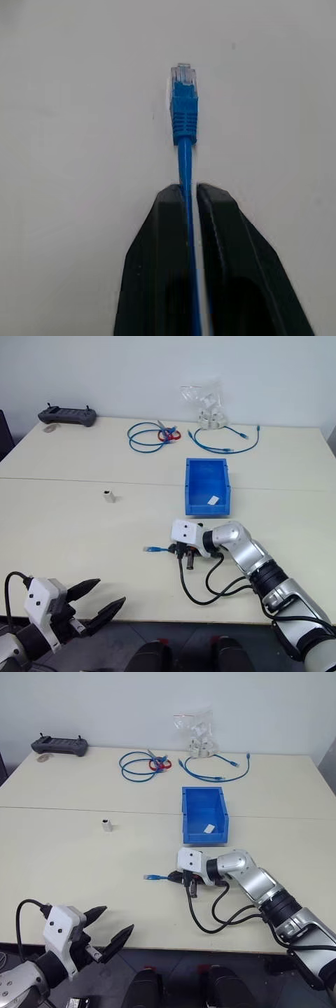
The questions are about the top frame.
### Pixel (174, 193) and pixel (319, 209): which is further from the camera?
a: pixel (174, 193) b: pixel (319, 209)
b

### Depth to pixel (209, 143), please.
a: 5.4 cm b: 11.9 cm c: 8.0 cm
b

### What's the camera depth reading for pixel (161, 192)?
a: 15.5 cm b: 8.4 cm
b

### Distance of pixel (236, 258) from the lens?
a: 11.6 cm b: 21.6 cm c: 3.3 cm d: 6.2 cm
d

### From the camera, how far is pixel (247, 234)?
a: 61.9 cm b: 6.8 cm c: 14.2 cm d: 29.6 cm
b

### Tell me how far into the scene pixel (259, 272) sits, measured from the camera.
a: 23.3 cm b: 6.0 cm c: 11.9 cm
b

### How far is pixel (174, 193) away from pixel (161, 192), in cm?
0.4 cm

